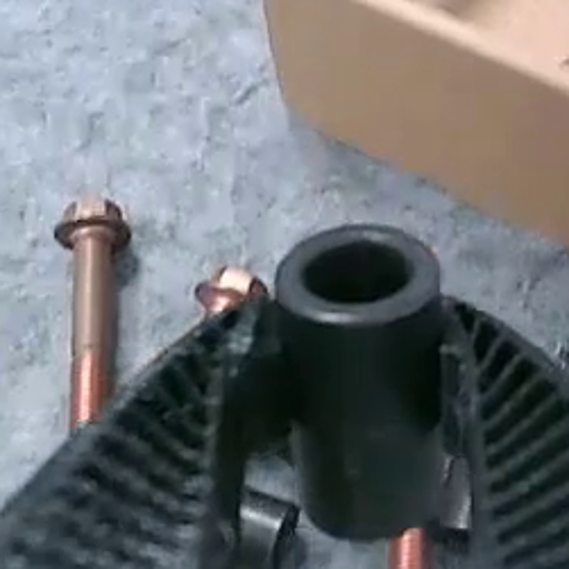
Prompt: I'm about to grab the black sleeve seen at (359, 341). How wide is it in centimetres? Leave out the unit.
Response: 1.8

Prompt: Report the depth value at the black sleeve seen at (359, 341). In centimetres, please. Leave out the unit.
Response: 12.2

Prompt: Using depth, how far is the black sleeve seen at (359, 341) from the loose bolt seen at (87, 307) in centimetres? Leave out the unit.
Response: 17.8

